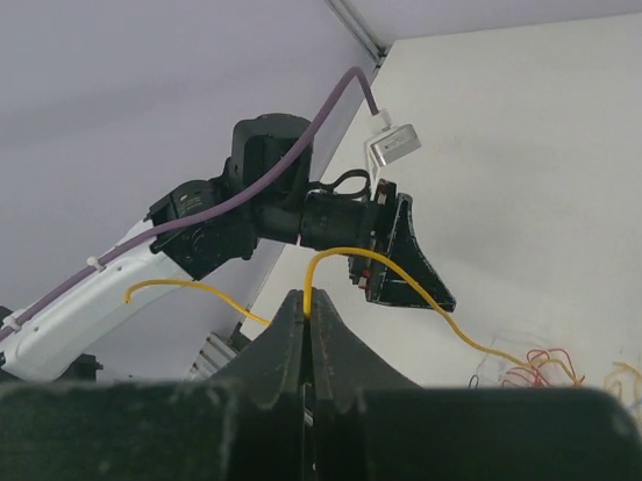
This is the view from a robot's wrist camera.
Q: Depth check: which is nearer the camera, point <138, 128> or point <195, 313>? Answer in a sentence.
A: Point <138, 128> is the nearer one.
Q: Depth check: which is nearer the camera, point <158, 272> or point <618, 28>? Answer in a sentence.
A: Point <158, 272> is the nearer one.
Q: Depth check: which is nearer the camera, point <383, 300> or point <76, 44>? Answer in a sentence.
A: Point <383, 300> is the nearer one.
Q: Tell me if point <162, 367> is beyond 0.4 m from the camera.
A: yep
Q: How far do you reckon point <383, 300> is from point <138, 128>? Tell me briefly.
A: roughly 0.559 m
